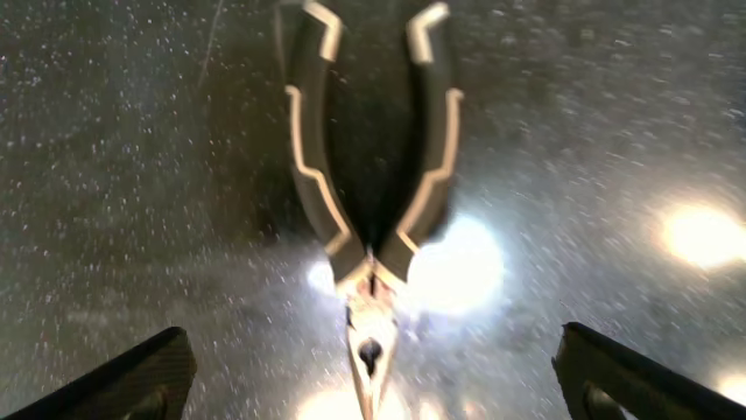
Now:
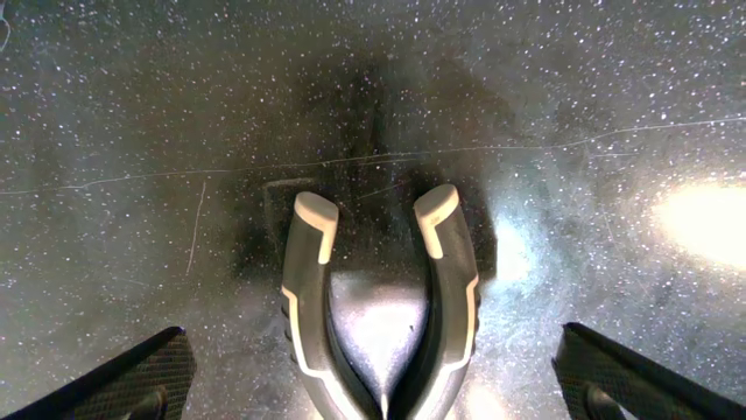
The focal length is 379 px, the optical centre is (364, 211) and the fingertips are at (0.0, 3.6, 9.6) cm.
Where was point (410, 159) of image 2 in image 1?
out of view
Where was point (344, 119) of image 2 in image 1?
out of view
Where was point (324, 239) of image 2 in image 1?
[328, 35]
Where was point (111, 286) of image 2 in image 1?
[128, 93]
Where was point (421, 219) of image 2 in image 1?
[414, 24]
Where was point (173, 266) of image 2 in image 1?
[187, 77]
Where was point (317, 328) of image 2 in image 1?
[317, 133]
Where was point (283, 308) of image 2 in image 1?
[286, 107]
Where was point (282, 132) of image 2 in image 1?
out of view
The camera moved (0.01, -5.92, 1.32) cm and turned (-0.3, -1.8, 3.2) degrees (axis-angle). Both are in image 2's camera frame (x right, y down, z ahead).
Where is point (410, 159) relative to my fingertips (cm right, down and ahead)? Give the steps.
Match in image 1: out of view, so can't triangulate
Estimated depth ~ 10.9 cm
Right of the camera = (x - centre x) * depth / focal length = (410 - 364) * 10.9 / 379 = 1.3 cm
Down from the camera = (y - centre y) * depth / focal length = (159 - 211) * 10.9 / 379 = -1.5 cm
Offset = (right, down, depth) - fingertips = (1.3, -1.5, 10.9) - (0.0, 3.6, 9.6) = (1.3, -5.1, 1.3) cm
Is that point where the fingertips would close? no
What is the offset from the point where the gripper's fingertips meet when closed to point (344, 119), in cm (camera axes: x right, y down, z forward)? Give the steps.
Match in image 1: out of view, so can't triangulate
Estimated depth ~ 10.5 cm
Right of the camera = (x - centre x) * depth / focal length = (344 - 364) * 10.5 / 379 = -0.6 cm
Down from the camera = (y - centre y) * depth / focal length = (119 - 211) * 10.5 / 379 = -2.5 cm
Offset = (right, down, depth) - fingertips = (-0.6, -2.5, 10.5) - (0.0, 3.6, 9.6) = (-0.6, -6.1, 0.9) cm
Is that point where the fingertips would close? no
